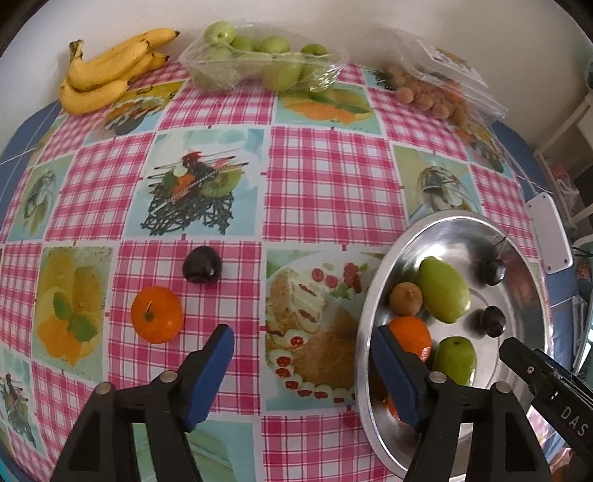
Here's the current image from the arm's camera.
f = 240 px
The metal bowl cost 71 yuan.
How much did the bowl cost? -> 71 yuan
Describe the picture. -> Two black grippers reach over a table with a pink checkered, food-printed cloth, where fruit sits loose, in a metal bowl and in clear plastic containers.
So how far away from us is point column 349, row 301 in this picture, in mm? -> About 164 millimetres.
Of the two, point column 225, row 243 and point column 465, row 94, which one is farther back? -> Point column 465, row 94.
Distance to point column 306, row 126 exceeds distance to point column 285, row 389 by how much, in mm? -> About 86 millimetres.
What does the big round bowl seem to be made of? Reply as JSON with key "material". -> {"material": "metal"}
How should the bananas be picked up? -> Gently, to avoid bruising
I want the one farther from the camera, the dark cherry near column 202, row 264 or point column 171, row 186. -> Point column 171, row 186.
